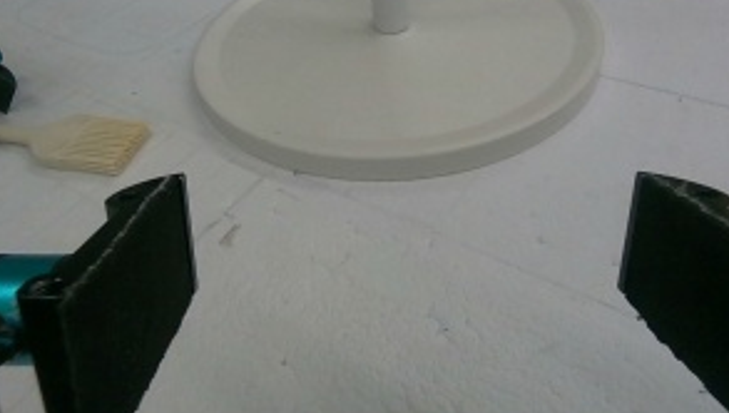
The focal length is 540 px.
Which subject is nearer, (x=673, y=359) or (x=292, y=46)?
(x=673, y=359)

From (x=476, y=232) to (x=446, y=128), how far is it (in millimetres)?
47

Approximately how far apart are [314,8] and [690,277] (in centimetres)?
25.9

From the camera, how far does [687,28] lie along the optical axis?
0.898 feet

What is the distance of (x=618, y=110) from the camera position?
0.232 m

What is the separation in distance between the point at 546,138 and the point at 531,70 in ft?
0.116

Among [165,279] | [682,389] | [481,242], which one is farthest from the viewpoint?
[481,242]

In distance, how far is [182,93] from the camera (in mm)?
271

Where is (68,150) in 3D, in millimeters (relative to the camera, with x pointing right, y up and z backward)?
(-135, 26, -242)

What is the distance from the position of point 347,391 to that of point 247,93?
0.147 meters

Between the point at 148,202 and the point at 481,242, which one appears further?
the point at 481,242

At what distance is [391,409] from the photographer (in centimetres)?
15.1

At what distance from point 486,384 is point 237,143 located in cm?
14.5

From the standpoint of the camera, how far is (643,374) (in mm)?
152

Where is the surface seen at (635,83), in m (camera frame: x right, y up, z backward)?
(0.122, 0.056, -0.244)

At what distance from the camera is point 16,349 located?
0.220 ft

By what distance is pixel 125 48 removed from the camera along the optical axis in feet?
1.023

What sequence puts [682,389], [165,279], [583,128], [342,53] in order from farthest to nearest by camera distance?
1. [342,53]
2. [583,128]
3. [682,389]
4. [165,279]

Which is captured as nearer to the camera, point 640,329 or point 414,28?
point 640,329

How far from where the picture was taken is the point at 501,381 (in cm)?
15.3

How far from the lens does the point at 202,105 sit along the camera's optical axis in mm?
254

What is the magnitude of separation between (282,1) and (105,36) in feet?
0.373

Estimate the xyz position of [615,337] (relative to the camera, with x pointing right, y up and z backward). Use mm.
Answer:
(72, -38, -159)
